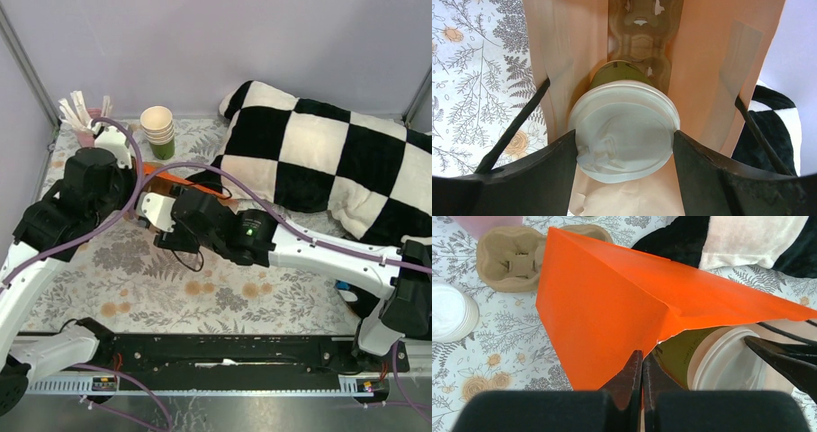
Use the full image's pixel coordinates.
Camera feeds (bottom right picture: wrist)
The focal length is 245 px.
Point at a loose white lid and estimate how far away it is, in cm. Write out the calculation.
Pixel: (437, 311)
Endpoints: (442, 283), (442, 342)
Size in the image = 342 − 283 = 59 px
Real size ≈ 9.6 cm
Depth = focal length × real size ÷ size in the image = 245 × 9.6 ÷ 59 = 39.9 cm
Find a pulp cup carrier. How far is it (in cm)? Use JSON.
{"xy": [514, 259], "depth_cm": 42.8}
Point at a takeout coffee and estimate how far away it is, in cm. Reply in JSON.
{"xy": [723, 358], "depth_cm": 20.5}
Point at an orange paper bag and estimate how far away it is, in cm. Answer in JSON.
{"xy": [611, 296], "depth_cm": 17.9}
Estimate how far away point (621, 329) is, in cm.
16.8
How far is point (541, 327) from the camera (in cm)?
44.1
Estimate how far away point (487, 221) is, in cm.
40.2
